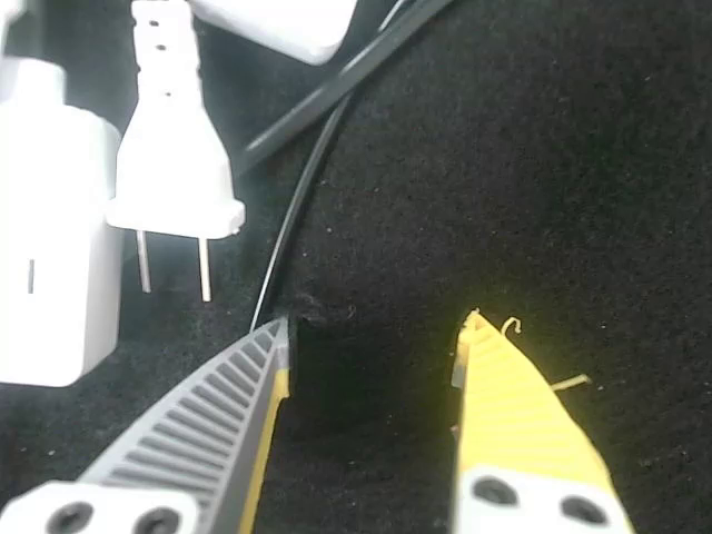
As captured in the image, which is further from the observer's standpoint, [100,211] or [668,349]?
[668,349]

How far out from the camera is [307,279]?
11.5cm

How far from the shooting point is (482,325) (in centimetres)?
11.7

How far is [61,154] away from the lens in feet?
0.28

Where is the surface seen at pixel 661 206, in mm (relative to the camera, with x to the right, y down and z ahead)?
(75, -13, 120)

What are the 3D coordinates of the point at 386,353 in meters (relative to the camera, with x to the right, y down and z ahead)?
(0.010, 0.022, 0.121)

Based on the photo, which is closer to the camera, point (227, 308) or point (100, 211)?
point (100, 211)

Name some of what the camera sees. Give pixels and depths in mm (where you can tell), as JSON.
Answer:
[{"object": "black cable", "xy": [302, 200]}, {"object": "loose two-prong plug", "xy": [172, 156], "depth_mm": 89}]

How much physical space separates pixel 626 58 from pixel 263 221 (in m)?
0.09

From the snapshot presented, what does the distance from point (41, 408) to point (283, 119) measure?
84 millimetres

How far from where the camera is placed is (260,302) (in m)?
0.11

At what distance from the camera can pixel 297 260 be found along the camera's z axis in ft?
0.37

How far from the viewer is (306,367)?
0.12 m

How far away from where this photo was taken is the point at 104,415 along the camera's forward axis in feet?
0.38

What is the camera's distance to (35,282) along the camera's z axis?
90 mm

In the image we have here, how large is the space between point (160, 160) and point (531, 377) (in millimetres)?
80

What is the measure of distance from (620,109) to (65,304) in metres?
0.12
